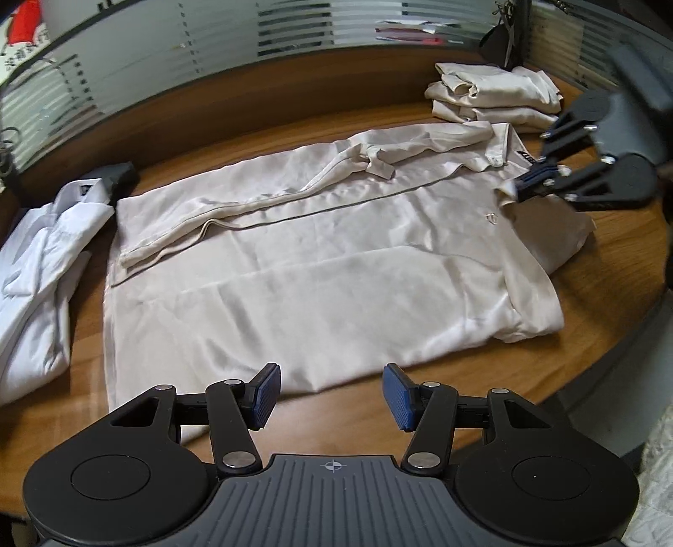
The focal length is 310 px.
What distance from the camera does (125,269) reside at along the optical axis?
319 millimetres

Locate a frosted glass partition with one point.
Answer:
(210,54)

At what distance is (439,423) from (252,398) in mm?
58

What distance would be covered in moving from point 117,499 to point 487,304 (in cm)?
28.5

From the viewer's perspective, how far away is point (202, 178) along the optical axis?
0.407 m

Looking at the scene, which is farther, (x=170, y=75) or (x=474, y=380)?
(x=170, y=75)

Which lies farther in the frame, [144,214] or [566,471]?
[144,214]

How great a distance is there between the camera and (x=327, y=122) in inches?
20.07

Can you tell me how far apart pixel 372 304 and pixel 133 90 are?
0.548 metres

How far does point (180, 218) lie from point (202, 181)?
2.90 inches

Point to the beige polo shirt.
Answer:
(319,252)

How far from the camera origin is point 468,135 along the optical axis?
0.421m

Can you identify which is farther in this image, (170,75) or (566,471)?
(170,75)

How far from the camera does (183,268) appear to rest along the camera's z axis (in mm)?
316

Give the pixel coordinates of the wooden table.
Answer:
(610,294)

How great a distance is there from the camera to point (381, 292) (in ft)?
0.921

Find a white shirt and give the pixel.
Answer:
(46, 261)

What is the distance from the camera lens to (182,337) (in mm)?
263

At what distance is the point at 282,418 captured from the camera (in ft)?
0.744

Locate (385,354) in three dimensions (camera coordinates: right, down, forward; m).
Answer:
(0.037, 0.054, 0.245)

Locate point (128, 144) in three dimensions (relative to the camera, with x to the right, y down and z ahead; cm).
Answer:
(-38.6, -26.1, 44.9)
